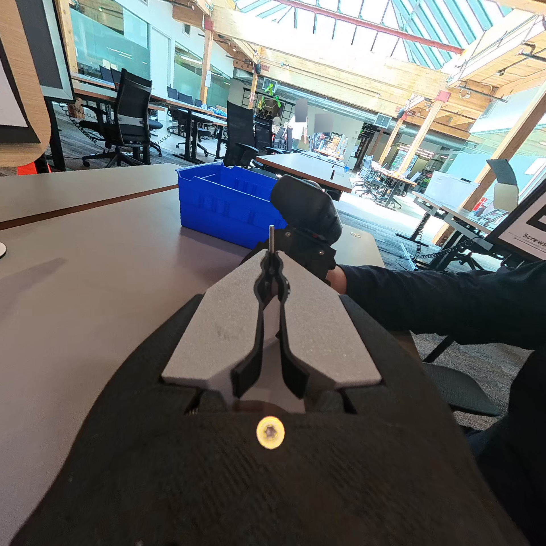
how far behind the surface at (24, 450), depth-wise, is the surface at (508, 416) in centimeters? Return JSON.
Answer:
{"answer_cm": 15.1}
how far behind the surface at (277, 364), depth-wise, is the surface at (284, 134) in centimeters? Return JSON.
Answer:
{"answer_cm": 412.8}
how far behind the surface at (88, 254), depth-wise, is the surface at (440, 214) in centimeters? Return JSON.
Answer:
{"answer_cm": 239.9}
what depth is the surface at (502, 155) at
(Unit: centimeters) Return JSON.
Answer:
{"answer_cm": 309.3}
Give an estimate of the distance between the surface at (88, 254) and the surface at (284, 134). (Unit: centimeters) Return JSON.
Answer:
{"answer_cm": 485.9}
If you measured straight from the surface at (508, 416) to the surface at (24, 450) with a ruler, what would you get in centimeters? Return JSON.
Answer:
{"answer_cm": 48.6}
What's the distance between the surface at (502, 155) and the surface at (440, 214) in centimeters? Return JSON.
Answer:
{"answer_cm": 148.9}
